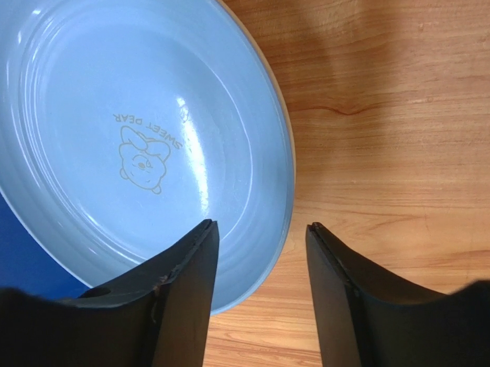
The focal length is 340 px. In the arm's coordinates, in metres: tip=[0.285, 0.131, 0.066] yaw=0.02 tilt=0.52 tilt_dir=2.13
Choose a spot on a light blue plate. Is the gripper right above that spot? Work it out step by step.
Light blue plate: at (127, 133)
Going straight down, the gripper lands at: (272, 203)
Offset right in the picture: about -0.092 m
Offset up in the picture: about 0.025 m
Picture right, in the arm's axes = (cos(yaw), sin(yaw)) = (cos(0.02), sin(0.02)) = (1.000, 0.020)
Picture up, in the arm's axes = (-sin(yaw), cos(yaw)) = (-0.020, 1.000)
Move = offset right * picture right + offset up * picture up = -0.092 * (1.000, 0.020) + 0.025 * (-0.020, 1.000) = (-0.092, 0.023) m
Target = tip + move = (0.285, 0.131) + (-0.092, 0.023) = (0.193, 0.154) m
Length of the move = sqrt((-0.092)^2 + 0.023^2) = 0.095 m
Lined up (within 0.02 m)? 0.095 >= 0.02, so no
